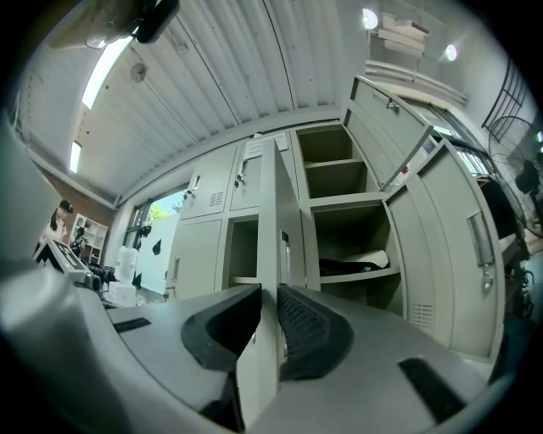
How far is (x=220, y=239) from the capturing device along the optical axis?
1.447 feet

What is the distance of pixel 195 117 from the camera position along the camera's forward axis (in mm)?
1244

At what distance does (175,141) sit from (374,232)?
2.51 meters

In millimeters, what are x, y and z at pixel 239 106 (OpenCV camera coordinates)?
(-371, -1360, 1201)

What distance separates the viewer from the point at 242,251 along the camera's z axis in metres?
0.51

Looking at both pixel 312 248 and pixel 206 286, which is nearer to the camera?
pixel 312 248

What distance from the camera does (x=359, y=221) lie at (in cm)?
54.4

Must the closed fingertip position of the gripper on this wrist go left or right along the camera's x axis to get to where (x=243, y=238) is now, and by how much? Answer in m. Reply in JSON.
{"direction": "left", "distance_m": 0.106}

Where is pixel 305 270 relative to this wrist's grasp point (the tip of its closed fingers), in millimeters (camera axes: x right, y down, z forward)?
(100, 81, 217)

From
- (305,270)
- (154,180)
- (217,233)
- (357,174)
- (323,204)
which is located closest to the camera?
(305,270)

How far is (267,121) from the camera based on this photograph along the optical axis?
128.8cm

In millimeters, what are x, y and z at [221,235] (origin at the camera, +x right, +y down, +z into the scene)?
(-178, 53, 446)

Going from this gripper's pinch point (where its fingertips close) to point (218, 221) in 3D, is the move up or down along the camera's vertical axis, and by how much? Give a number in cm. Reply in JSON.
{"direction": "up", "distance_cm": 4.9}

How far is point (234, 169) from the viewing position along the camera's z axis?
0.57 meters

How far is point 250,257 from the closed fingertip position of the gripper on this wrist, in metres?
0.47

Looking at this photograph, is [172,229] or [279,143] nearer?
[279,143]

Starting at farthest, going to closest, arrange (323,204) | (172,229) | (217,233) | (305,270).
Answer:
(172,229)
(217,233)
(323,204)
(305,270)

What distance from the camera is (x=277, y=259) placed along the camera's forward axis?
117mm

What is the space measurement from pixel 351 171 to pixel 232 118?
1595 mm

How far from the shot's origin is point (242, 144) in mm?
636

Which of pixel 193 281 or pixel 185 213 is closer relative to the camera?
pixel 193 281

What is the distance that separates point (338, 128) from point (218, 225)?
2.396 feet

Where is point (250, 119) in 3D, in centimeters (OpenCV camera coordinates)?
(-25.7, -129.0, 136.5)

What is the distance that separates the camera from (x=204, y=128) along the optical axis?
4.625 feet

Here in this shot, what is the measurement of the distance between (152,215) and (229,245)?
281.9cm

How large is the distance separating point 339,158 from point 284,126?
97.3 centimetres

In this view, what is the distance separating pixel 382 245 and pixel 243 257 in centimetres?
56.8
